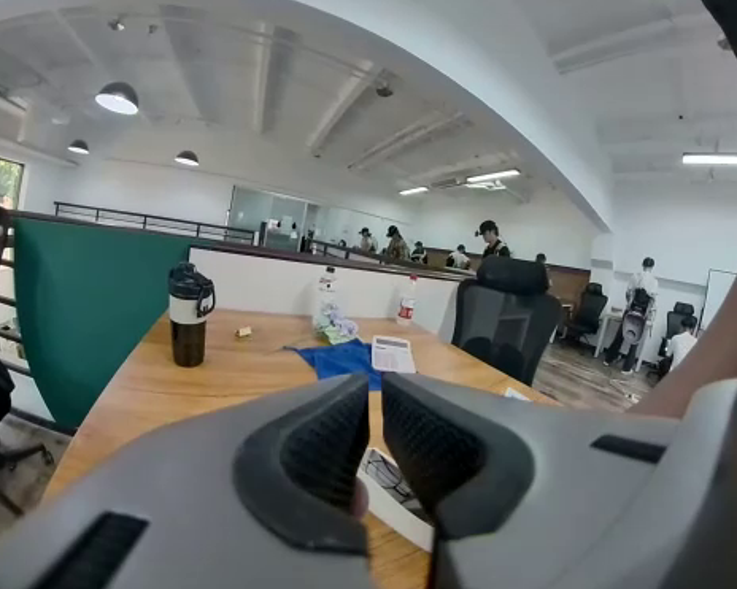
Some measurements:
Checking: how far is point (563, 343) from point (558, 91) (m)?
4.05
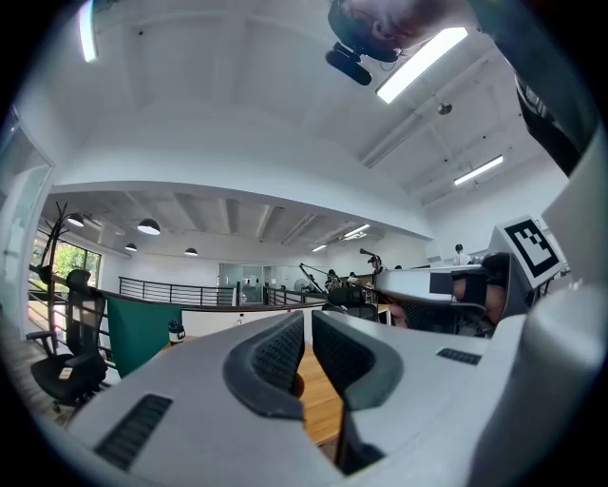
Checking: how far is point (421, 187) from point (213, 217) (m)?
6.25
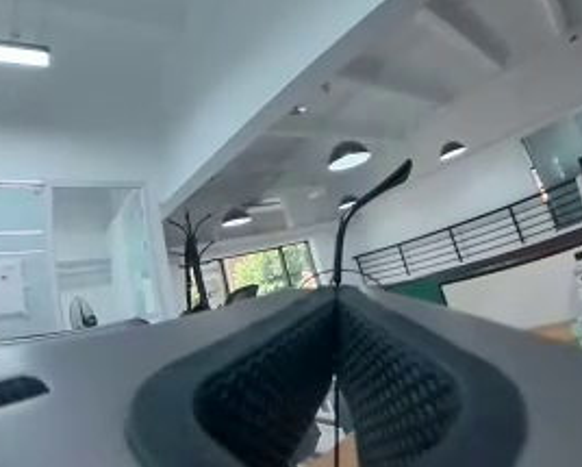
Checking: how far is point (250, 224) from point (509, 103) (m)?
5.06
